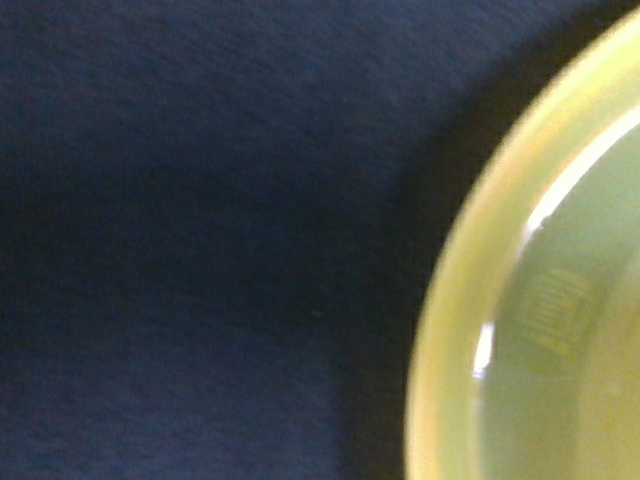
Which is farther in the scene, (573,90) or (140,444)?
(140,444)

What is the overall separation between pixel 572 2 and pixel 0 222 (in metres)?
0.124

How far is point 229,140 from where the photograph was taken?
148 millimetres

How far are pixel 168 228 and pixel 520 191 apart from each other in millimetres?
70

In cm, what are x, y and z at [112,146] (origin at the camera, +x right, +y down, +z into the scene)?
(-4.3, -1.9, 14.8)

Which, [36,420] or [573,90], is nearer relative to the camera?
[573,90]

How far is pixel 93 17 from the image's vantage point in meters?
0.148

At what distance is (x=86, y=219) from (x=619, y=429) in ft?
0.377

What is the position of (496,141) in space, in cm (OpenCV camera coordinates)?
(3.5, -2.0, 14.8)

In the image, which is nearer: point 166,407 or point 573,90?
point 573,90

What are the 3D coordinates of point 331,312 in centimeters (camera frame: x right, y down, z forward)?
(0.2, 1.5, 14.9)

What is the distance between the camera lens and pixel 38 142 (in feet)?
0.486

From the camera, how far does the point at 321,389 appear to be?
14.9 centimetres

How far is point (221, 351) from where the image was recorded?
0.149m

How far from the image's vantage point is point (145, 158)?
0.148 meters

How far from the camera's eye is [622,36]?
0.419 feet

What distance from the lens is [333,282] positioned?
148 millimetres

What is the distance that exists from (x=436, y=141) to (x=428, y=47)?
0.019 m

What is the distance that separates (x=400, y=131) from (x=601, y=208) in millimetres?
42

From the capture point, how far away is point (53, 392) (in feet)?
0.489

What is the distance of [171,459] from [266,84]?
0.079 meters
